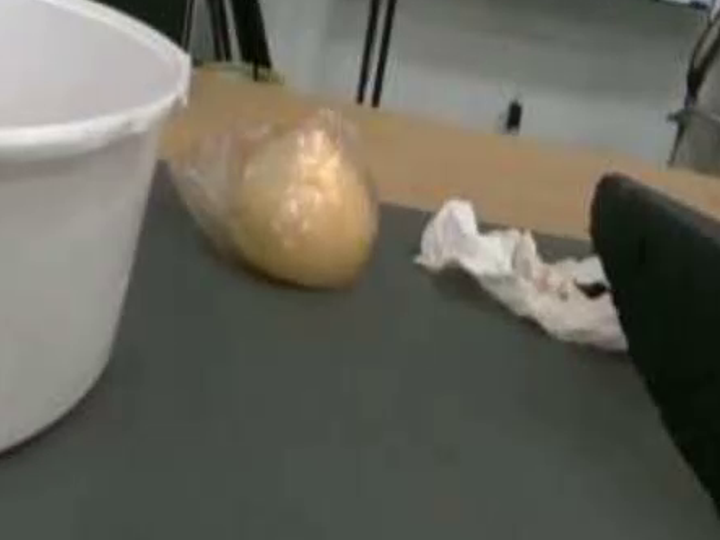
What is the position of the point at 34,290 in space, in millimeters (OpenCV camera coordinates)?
(-98, 5, 228)

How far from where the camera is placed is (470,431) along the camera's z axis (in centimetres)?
34.5

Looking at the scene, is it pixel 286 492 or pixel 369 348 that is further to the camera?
pixel 369 348

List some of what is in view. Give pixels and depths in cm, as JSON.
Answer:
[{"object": "bagged bun", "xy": [293, 199], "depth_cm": 39.9}, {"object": "crumpled tissue", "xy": [517, 264], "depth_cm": 48.2}]

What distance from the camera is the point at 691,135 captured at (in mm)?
2292

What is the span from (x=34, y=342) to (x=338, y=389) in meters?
0.14

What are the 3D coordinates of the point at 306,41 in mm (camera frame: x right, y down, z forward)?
(-208, -652, 2978)

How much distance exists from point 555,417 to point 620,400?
47mm

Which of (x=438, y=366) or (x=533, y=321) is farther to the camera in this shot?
(x=533, y=321)

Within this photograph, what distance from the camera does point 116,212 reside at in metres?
0.25

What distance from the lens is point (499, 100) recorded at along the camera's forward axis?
320.1 centimetres

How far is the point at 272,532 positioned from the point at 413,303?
191 millimetres

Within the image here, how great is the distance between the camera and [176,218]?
1.442 ft

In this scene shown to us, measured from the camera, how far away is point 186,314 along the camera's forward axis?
0.36 m

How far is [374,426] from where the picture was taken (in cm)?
32.9

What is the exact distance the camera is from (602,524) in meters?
0.32

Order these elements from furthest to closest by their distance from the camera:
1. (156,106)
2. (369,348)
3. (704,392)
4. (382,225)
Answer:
(382,225), (369,348), (156,106), (704,392)
